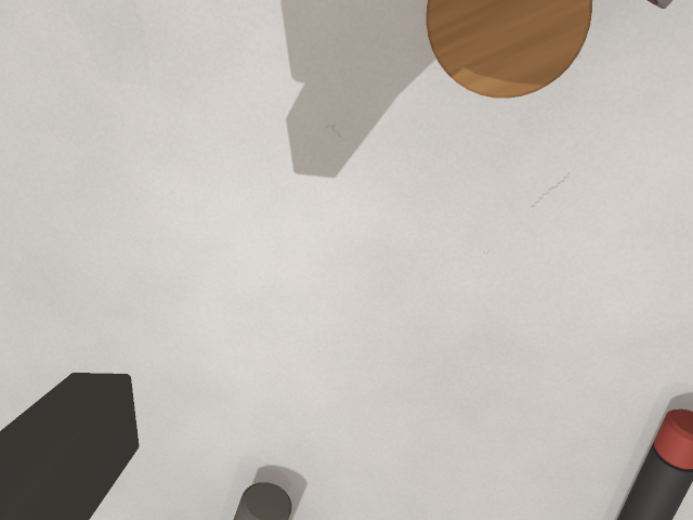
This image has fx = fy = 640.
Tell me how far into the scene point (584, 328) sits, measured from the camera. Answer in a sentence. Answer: Point (584, 328) is at a depth of 14.1 cm.
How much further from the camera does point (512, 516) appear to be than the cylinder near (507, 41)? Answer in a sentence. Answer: Seen from the camera, point (512, 516) lies further off than the cylinder near (507, 41) by about 7.5 cm.
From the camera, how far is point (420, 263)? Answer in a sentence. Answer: Seen from the camera, point (420, 263) lies at a depth of 14.2 cm.
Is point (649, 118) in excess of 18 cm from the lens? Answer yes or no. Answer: No.
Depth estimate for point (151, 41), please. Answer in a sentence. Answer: As far as I can tell, point (151, 41) is 13.2 cm from the camera.
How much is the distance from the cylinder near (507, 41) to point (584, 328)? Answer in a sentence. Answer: Measured in 3D, the distance from the cylinder near (507, 41) to point (584, 328) is 7.3 cm.
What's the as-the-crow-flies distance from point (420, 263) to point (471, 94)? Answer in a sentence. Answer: The vector from point (420, 263) to point (471, 94) has a length of 3.8 cm.
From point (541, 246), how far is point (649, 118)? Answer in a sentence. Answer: Going straight from point (541, 246) to point (649, 118) covers 3.3 cm.
